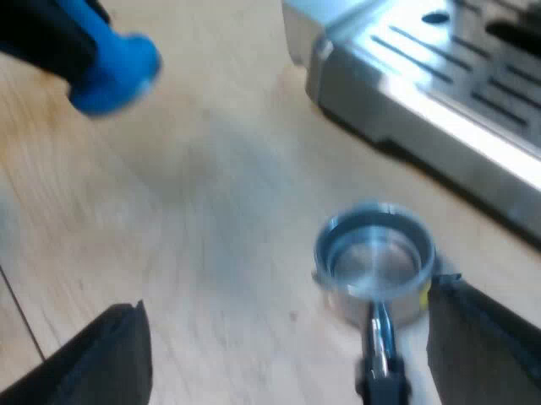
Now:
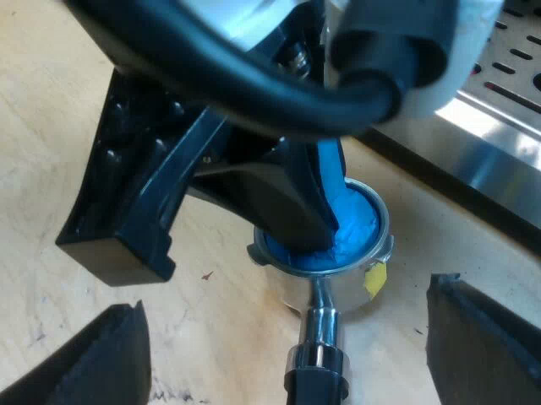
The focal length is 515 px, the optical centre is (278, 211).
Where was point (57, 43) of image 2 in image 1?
hidden
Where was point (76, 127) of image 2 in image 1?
[170, 165]
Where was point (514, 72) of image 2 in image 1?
out of view
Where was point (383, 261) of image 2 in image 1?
hidden
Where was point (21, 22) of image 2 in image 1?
hidden
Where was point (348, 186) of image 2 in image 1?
moved
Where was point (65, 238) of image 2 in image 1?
moved
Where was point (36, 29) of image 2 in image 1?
hidden
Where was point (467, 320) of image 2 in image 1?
on the gripper
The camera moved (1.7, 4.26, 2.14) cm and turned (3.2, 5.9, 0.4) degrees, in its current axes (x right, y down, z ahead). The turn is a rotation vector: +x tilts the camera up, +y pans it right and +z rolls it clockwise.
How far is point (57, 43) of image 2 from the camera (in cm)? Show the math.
In image 1: hidden, so can't triangulate
Estimated depth: about 40.2 cm
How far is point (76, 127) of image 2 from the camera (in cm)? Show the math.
In image 1: (170, 165)
Lens distortion: small
With the camera's turn undone = (170, 165) rotated by (-3.2, -5.9, -0.4) degrees = (113, 194)
Disparity in y = 194 - 127 = 67 px
Pixels from centre = 194 - 211 = -17 px
Depth = (focal length * move down - pixels from centre * move ahead) / disparity = (515 * 4.26 - (-17) * 2.14) / 67 = (2193.9 - (-36.38)) / 67 = 2230.28 / 67 = 33.3 cm
